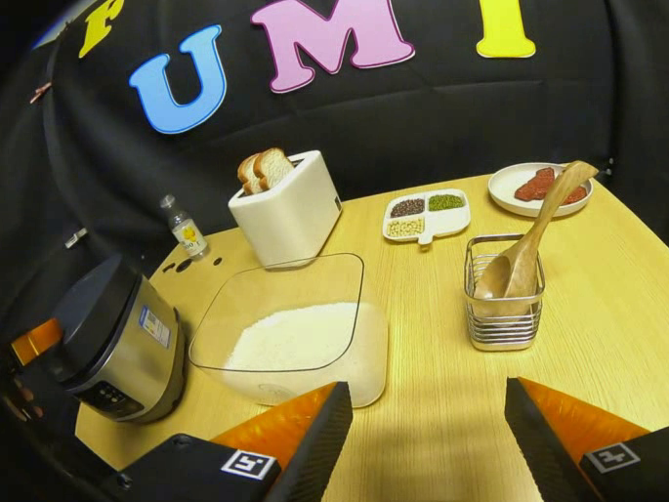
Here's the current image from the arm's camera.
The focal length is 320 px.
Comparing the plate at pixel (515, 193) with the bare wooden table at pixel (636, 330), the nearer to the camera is the bare wooden table.
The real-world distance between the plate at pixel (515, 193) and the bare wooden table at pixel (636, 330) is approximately 38.7 cm.
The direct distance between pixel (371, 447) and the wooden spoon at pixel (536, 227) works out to 31.3 cm.
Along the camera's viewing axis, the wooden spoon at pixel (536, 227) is 26.9 cm out.
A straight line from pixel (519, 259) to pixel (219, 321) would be 37.3 cm long.
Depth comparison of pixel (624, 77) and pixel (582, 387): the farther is pixel (624, 77).
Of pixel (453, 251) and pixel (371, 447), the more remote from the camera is pixel (453, 251).
